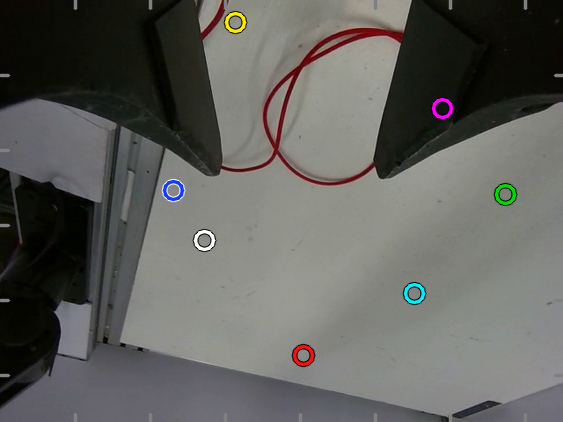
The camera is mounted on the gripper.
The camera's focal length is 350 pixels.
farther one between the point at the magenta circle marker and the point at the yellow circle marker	The point at the yellow circle marker.
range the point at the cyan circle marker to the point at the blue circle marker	30.8 centimetres.
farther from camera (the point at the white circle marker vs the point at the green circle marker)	The point at the white circle marker.
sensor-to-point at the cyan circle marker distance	42.5 centimetres.
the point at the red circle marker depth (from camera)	55.2 centimetres.
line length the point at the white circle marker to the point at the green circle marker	30.2 centimetres.
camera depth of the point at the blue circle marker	33.2 centimetres.
